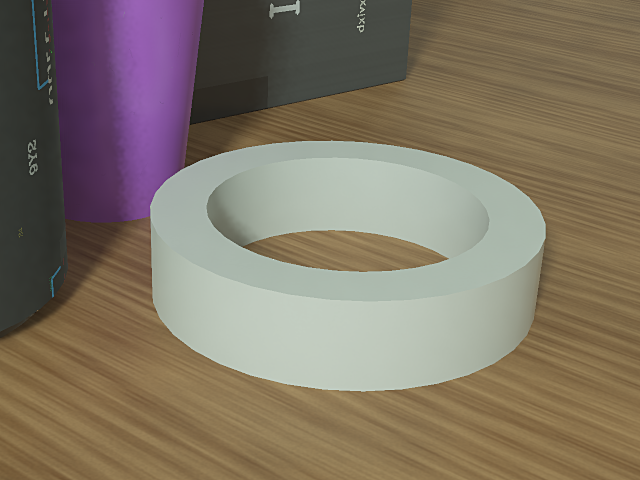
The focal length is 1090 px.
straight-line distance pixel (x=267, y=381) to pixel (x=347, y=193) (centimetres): 9.1
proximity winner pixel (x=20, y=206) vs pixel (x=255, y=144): pixel (x=20, y=206)
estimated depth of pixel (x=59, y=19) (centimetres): 30.3
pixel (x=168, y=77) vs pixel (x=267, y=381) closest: pixel (x=267, y=381)
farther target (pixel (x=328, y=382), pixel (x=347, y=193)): pixel (x=347, y=193)
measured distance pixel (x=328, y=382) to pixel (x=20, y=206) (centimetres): 8.4
